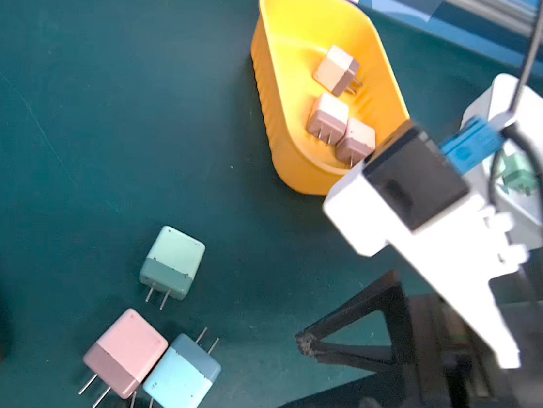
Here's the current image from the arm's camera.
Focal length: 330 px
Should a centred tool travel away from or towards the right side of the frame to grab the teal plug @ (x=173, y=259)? Away from
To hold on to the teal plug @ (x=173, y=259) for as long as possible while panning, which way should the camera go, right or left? Left
